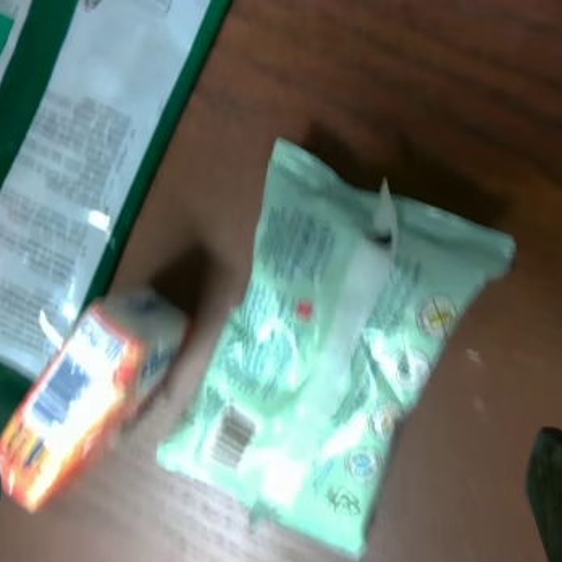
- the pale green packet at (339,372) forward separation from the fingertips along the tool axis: 7.5 cm.
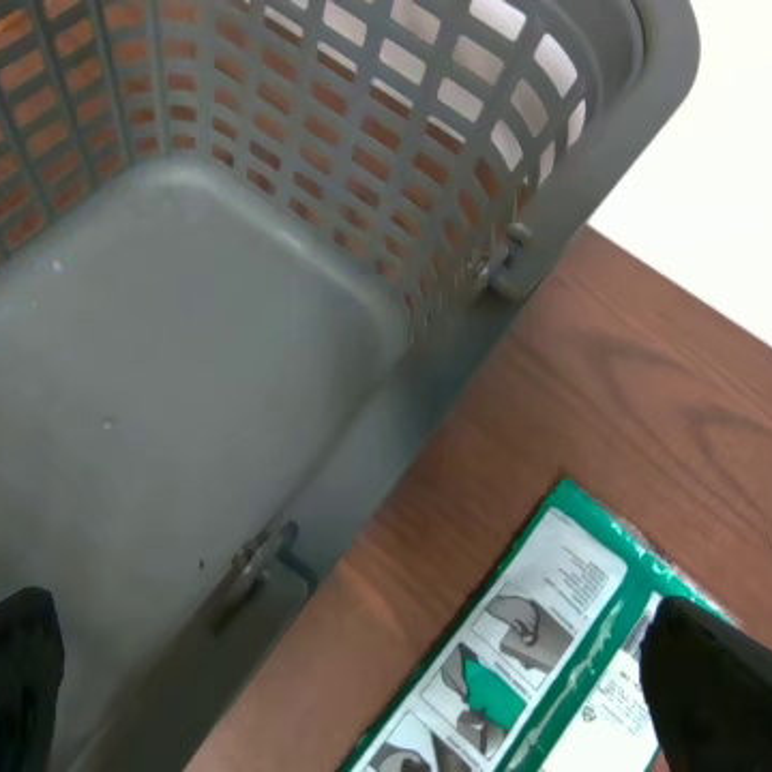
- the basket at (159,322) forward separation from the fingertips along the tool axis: 36.0 cm.
